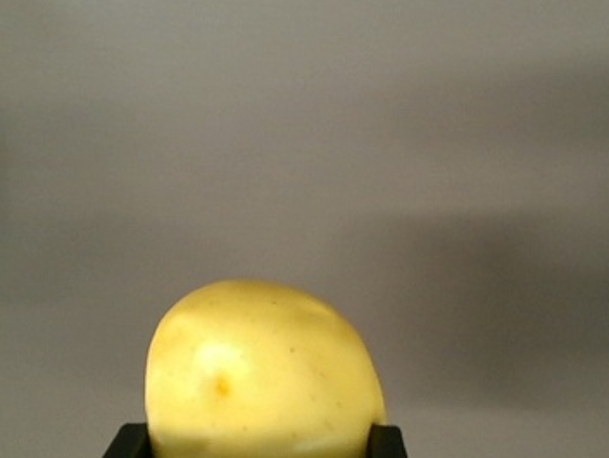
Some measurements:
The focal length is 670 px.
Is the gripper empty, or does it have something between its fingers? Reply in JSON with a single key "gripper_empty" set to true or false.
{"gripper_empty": false}
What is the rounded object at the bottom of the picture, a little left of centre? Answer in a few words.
a yellow potato
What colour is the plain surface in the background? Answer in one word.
Grey
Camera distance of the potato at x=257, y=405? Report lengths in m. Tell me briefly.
I'd say 0.141 m.
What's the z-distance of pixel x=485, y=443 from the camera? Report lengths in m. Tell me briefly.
Maybe 0.318 m.
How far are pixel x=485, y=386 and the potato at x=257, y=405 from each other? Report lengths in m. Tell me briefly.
About 0.195 m.
